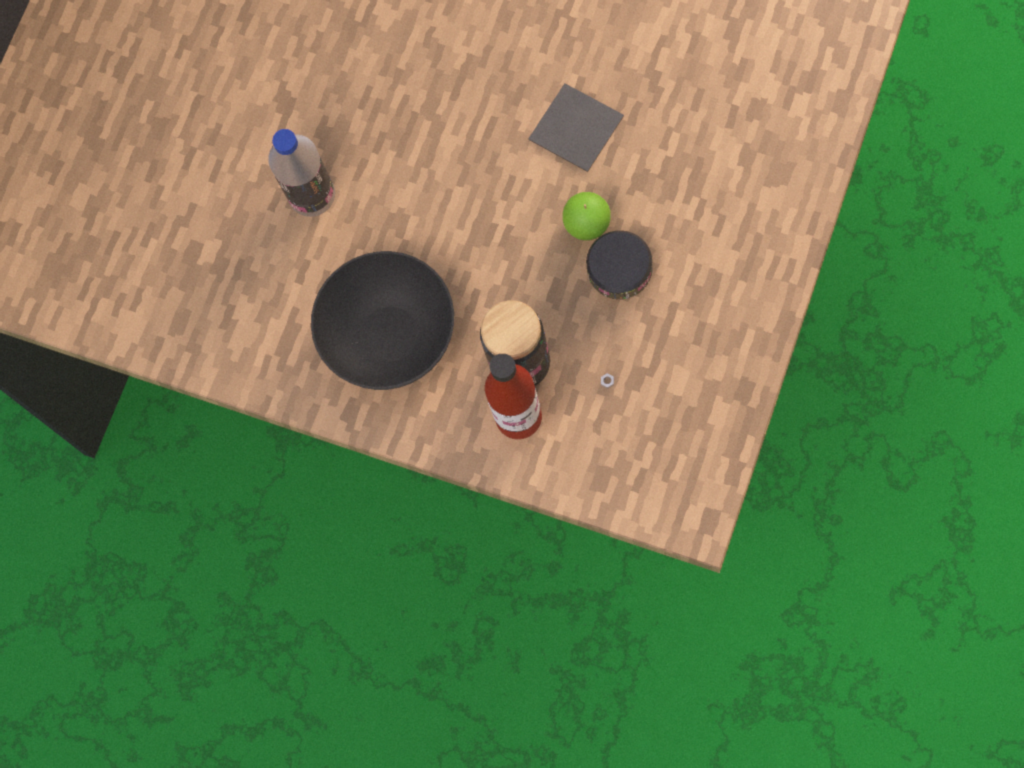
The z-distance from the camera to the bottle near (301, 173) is 235 cm.
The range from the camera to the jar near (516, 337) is 226 cm.
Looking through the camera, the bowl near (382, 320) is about 243 cm away.
